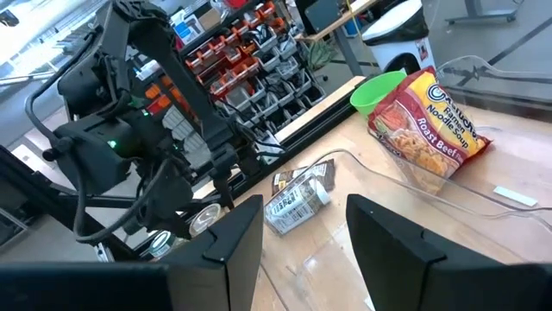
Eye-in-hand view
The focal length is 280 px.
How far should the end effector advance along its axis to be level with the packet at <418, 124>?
23.5cm
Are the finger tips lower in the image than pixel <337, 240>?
no
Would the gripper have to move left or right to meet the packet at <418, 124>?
right
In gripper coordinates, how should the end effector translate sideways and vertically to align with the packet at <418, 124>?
right by 16.2cm, then down by 2.6cm
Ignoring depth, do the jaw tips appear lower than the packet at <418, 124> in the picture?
yes
